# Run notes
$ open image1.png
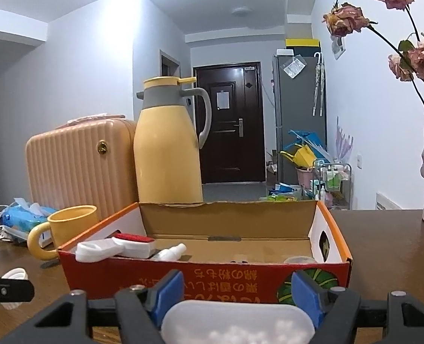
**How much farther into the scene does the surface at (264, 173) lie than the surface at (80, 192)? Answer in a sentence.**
The depth of the surface at (264, 173) exceeds that of the surface at (80, 192) by 4.16 m.

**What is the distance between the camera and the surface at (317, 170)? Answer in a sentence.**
The surface at (317, 170) lies at roughly 2.12 m from the camera.

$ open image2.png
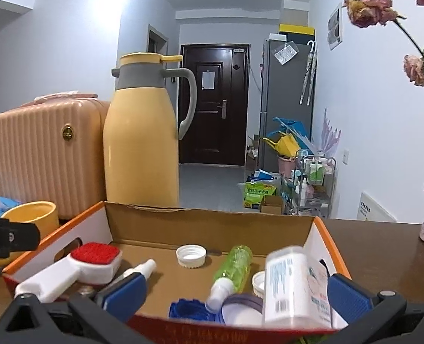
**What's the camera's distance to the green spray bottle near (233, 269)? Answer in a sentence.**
Looking through the camera, the green spray bottle near (233, 269) is about 0.30 m away.

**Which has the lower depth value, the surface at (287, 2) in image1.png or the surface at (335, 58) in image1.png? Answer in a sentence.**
Comparing the surface at (287, 2) in image1.png and the surface at (335, 58) in image1.png, the smaller distance from the camera belongs to the surface at (335, 58) in image1.png.

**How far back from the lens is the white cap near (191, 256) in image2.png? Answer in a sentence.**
The white cap near (191, 256) in image2.png sits 0.37 m from the camera.

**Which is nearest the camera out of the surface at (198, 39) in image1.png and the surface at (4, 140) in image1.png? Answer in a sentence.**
Comparing how far the surface at (198, 39) in image1.png and the surface at (4, 140) in image1.png are from the camera, the nearer is the surface at (4, 140) in image1.png.

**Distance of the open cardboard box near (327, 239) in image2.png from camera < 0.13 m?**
no

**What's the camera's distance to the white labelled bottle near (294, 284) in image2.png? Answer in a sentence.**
Seen from the camera, the white labelled bottle near (294, 284) in image2.png lies at a depth of 0.20 m.

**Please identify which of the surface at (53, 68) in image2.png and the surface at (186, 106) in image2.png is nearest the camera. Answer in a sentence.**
Between the surface at (186, 106) in image2.png and the surface at (53, 68) in image2.png, the nearer to the camera turns out to be the surface at (53, 68) in image2.png.

